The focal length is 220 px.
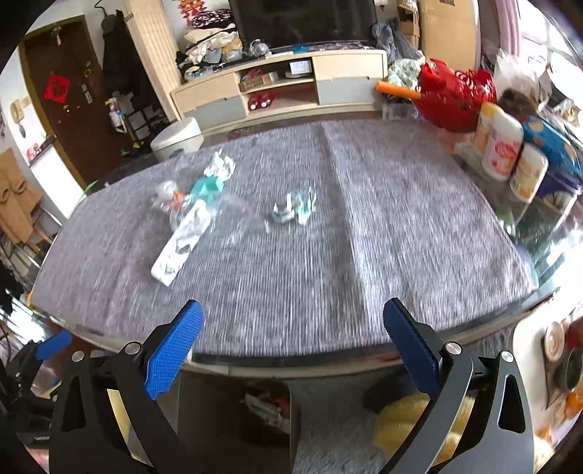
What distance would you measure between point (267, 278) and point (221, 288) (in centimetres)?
4.8

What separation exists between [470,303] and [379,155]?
24.3cm

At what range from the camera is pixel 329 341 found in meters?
0.162

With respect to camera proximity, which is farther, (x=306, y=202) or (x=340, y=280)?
(x=306, y=202)

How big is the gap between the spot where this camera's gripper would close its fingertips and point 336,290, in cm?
7.1

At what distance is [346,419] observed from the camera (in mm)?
376

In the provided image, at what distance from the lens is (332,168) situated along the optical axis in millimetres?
295

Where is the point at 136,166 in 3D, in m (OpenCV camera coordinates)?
(-0.450, -0.214, 0.513)

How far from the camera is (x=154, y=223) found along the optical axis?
30.1 cm

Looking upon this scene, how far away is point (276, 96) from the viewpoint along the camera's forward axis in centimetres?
144.5

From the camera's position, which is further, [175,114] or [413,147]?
[175,114]

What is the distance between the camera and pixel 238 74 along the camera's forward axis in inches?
46.14

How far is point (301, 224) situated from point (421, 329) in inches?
7.18

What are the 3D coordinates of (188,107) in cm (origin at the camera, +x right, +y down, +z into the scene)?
(-72.4, -94.0, 126.4)

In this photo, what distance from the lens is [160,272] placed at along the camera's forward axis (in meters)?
0.214

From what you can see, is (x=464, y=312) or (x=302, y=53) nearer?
(x=464, y=312)

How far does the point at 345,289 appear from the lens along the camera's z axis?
18.5 cm

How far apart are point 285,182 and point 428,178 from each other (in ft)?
0.654

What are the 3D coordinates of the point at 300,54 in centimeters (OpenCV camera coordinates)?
(6.0, -114.2, 103.6)

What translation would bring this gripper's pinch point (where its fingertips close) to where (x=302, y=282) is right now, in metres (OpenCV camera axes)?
(0.009, 0.002, 0.071)

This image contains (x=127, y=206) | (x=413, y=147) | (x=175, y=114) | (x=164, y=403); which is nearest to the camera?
(x=413, y=147)

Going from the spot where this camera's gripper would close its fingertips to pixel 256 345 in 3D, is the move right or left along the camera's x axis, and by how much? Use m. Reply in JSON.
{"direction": "left", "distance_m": 0.030}

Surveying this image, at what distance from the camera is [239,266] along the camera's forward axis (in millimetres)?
224

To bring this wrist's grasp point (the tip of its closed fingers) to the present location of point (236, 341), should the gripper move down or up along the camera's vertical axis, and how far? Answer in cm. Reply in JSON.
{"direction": "down", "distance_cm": 5.0}

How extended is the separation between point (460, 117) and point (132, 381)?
0.501m

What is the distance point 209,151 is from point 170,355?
428mm

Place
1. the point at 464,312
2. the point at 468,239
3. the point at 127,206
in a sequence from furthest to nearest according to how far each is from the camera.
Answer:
the point at 127,206, the point at 468,239, the point at 464,312
